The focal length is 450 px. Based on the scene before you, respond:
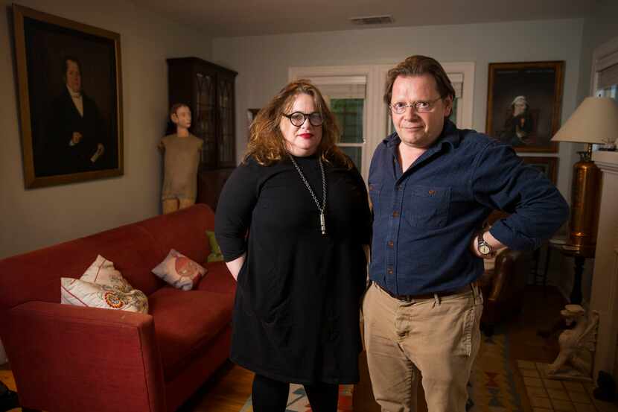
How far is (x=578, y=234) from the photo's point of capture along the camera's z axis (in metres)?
2.84

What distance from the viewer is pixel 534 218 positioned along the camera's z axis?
1.19m

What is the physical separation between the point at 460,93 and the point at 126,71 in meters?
3.12

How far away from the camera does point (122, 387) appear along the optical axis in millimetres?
1851

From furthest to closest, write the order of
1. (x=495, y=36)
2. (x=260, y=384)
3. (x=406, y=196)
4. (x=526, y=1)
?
(x=495, y=36) → (x=526, y=1) → (x=260, y=384) → (x=406, y=196)

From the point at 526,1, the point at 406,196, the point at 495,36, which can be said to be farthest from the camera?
the point at 495,36

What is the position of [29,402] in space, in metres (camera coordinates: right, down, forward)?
(-1.24, 0.87, 2.01)

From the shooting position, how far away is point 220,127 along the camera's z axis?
4.71 meters

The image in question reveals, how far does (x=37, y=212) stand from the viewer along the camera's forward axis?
2979 millimetres

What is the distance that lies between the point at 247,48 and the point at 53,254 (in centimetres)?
349

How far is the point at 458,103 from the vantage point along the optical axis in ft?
15.0

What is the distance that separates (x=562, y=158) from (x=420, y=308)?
3.76m

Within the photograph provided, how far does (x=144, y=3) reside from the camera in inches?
148

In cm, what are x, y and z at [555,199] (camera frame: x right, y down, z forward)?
(64, -2, 118)

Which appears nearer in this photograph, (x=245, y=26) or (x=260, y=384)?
(x=260, y=384)

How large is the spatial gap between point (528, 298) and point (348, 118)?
8.21 feet

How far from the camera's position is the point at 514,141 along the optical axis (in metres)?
4.44

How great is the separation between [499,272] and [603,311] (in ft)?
2.33

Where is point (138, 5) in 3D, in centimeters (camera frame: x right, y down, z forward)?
(-143, -168, 380)

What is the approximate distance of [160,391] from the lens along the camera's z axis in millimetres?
1856

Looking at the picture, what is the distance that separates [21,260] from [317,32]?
372cm

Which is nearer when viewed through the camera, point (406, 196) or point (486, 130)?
point (406, 196)

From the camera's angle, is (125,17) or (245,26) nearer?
(125,17)
